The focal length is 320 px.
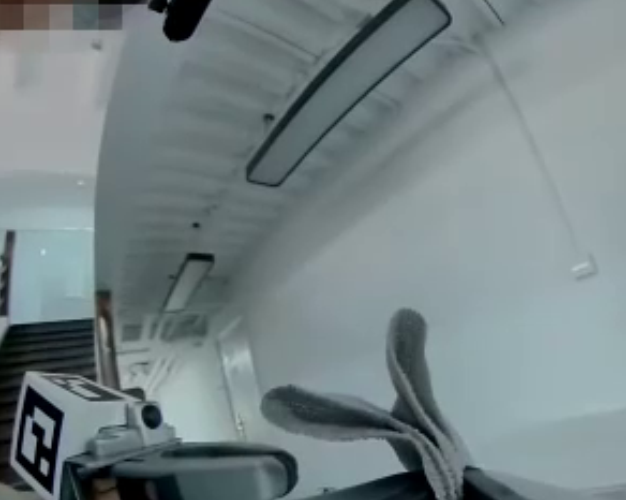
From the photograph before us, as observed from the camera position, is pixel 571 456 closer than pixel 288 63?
Yes

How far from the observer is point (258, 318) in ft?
10.102

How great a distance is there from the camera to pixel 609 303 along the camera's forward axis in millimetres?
803

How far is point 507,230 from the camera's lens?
3.931 ft

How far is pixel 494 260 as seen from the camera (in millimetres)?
1234

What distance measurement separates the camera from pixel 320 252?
2319mm

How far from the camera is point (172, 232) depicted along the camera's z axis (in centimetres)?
276.6

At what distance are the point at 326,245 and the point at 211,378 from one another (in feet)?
9.703

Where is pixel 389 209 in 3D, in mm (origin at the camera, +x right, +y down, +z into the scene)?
(410, -234, 1808)

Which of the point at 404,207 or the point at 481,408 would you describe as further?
the point at 404,207

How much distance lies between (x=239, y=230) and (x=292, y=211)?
544mm

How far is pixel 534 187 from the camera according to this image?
43.82 inches

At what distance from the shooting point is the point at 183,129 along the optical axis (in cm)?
186.6

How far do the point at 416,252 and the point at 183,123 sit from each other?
1415mm

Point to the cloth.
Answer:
[399,404]

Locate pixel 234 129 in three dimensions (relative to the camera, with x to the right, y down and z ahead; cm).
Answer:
(-46.1, -66.9, 194.4)

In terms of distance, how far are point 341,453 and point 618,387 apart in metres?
1.845

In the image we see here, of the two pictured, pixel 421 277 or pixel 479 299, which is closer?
pixel 479 299
